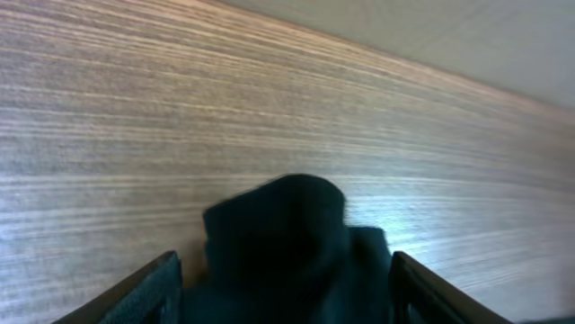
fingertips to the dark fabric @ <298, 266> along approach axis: 3.5 centimeters.
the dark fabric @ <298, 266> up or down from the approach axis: Down.
